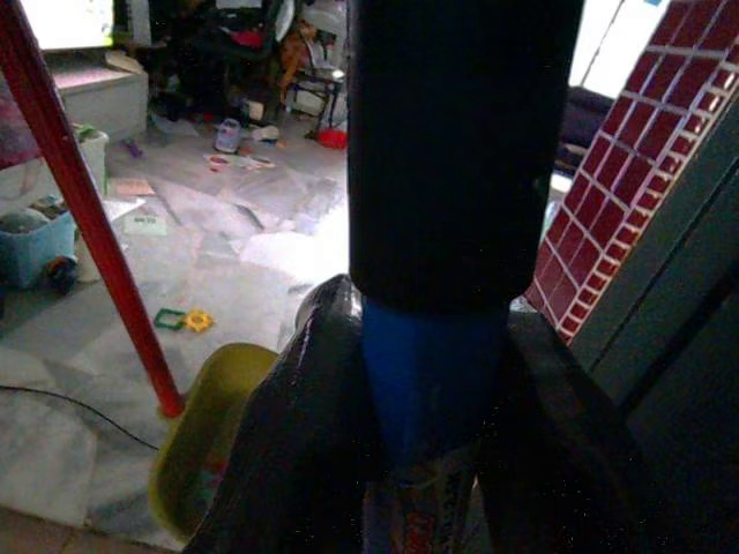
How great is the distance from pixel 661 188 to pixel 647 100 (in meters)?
0.114

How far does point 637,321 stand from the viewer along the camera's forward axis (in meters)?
0.514

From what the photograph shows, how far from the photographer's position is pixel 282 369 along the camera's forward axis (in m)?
0.064

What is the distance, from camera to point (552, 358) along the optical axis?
0.220 ft

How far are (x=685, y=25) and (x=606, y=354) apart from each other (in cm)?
35.0

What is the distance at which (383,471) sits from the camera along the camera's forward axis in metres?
0.073

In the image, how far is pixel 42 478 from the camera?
2.725ft

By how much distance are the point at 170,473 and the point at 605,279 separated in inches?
20.28

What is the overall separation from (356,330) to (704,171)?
48.6 cm

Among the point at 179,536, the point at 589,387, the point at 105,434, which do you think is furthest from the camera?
the point at 105,434

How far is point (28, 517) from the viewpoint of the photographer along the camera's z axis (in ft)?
2.568

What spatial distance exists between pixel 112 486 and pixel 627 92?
101.2 centimetres

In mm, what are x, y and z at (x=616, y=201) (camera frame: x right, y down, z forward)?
(260, -71, 500)

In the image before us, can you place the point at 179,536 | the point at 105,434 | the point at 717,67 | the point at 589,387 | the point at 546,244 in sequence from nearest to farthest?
the point at 589,387 < the point at 717,67 < the point at 179,536 < the point at 546,244 < the point at 105,434

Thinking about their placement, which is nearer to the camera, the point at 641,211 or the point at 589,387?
the point at 589,387

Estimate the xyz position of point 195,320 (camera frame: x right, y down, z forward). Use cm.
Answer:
(-46.3, 13.7, 125.2)

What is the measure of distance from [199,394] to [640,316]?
1.675ft

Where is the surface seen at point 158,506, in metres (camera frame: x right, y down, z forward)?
(-0.216, 0.243, 0.480)

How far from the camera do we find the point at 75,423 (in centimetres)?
92.2

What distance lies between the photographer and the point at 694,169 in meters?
0.432

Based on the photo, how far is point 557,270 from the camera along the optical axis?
585mm

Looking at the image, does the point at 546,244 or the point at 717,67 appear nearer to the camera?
the point at 717,67

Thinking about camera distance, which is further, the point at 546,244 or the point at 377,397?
the point at 546,244
